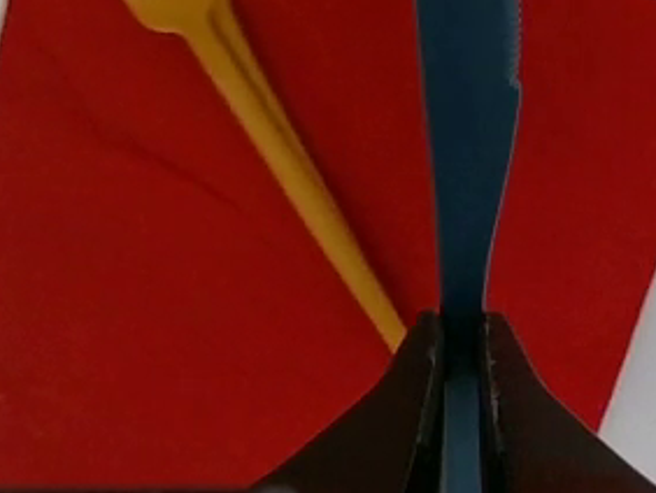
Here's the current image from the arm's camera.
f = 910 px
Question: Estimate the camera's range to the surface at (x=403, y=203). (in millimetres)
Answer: Measured from the camera, the surface at (x=403, y=203) is 269 mm away.

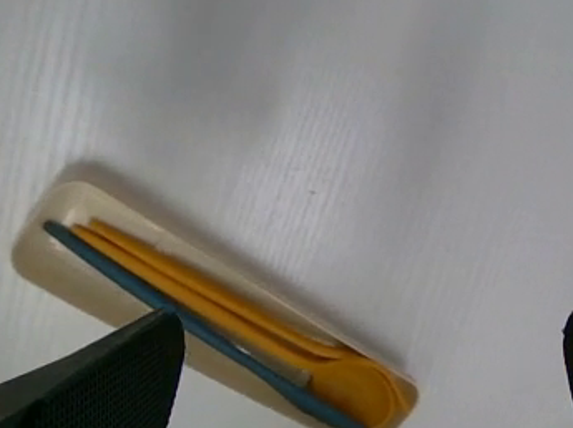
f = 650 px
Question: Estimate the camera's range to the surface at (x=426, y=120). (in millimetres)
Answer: Measured from the camera, the surface at (x=426, y=120) is 304 mm away.

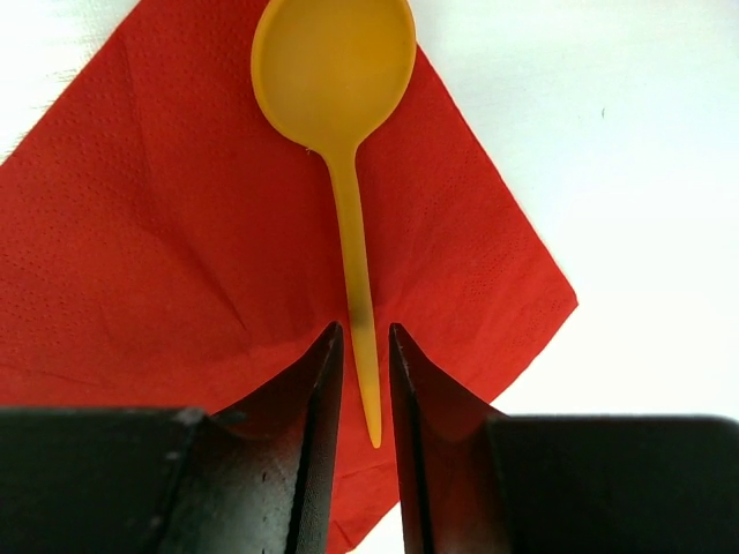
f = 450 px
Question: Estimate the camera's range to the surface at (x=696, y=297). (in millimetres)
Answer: Measured from the camera, the surface at (x=696, y=297) is 267 mm away.

